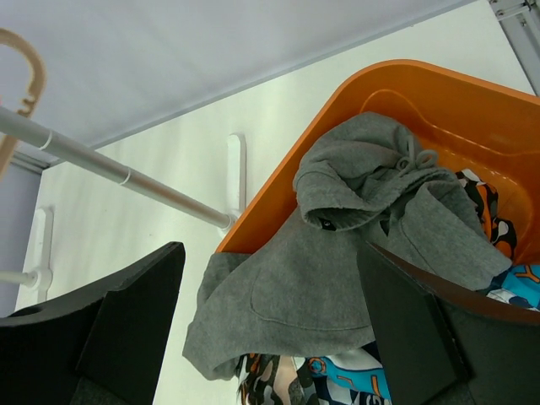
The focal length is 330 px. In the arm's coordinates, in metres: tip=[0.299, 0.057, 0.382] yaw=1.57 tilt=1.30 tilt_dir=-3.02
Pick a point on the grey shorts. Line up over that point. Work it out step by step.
Grey shorts: pixel (337, 278)
Where the gripper would land: (354, 298)
Error right in the picture ≈ -0.016 m
Error up in the picture ≈ 0.021 m
Picture right, in the arm's axes = (cos(yaw), sin(yaw)) = (cos(1.57), sin(1.57)) = (0.001, 1.000)
Picture up, in the arm's axes = (-sin(yaw), cos(yaw)) = (-1.000, 0.001)
Move = error right × picture right + error up × picture up = -0.016 × (0.001, 1.000) + 0.021 × (-1.000, 0.001) = (-0.021, -0.016) m
Goal = tip + move = (0.299, 0.057) + (-0.021, -0.016) = (0.278, 0.041) m
Length of the move = √((-0.021)² + (-0.016)²) = 0.026 m
Lined up already (within 0.02 m)? 0.026 ≥ 0.02, so no
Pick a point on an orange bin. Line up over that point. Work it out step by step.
Orange bin: pixel (439, 93)
Where the gripper would land: (354, 298)
Error right in the picture ≈ 0.117 m
Error up in the picture ≈ 0.234 m
Picture right, in the arm's axes = (cos(yaw), sin(yaw)) = (cos(1.57), sin(1.57)) = (0.001, 1.000)
Picture up, in the arm's axes = (-sin(yaw), cos(yaw)) = (-1.000, 0.001)
Move = error right × picture right + error up × picture up = 0.117 × (0.001, 1.000) + 0.234 × (-1.000, 0.001) = (-0.234, 0.117) m
Goal = tip + move = (0.299, 0.057) + (-0.234, 0.117) = (0.065, 0.174) m
Length of the move = √((-0.234)² + 0.117²) = 0.262 m
Lined up already (within 0.02 m)? 0.262 ≥ 0.02, so no
